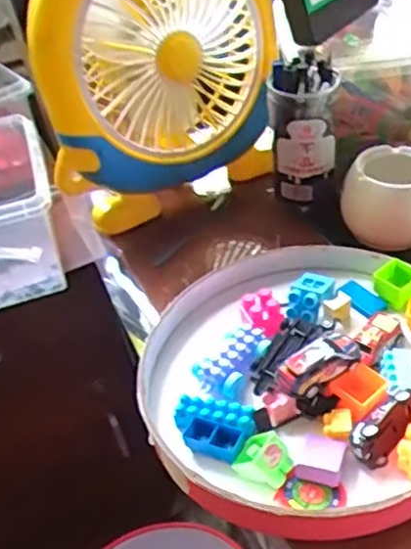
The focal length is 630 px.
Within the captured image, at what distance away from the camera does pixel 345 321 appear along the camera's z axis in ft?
1.669

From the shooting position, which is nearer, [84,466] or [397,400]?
[397,400]

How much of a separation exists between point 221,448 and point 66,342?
0.375m

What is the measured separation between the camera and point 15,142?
76.3 centimetres

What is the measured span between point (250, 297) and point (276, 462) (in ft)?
0.492

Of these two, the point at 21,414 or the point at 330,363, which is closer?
the point at 330,363

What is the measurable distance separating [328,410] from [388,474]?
0.059 m

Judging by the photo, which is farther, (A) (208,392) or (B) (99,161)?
(B) (99,161)

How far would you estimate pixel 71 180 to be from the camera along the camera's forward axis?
0.610 metres

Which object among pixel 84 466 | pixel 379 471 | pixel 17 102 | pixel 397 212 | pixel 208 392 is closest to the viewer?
pixel 379 471

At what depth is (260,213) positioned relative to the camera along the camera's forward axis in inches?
26.31

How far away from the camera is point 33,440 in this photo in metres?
0.876

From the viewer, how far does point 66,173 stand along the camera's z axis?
23.63 inches

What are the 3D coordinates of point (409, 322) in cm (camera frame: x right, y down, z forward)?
(16.3, 3.8, 48.8)

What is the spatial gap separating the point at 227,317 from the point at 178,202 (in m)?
0.189

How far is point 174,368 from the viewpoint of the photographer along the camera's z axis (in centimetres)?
50.1

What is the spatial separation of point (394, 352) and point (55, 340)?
0.420 metres

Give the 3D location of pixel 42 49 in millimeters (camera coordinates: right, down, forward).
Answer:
(-126, -174, 533)

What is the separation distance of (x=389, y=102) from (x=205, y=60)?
0.638 ft

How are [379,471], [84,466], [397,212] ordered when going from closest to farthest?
[379,471]
[397,212]
[84,466]

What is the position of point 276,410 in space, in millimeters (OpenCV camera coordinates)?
(50, 97, 435)

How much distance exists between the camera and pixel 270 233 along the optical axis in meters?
0.689

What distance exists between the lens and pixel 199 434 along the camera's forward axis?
43.1 centimetres
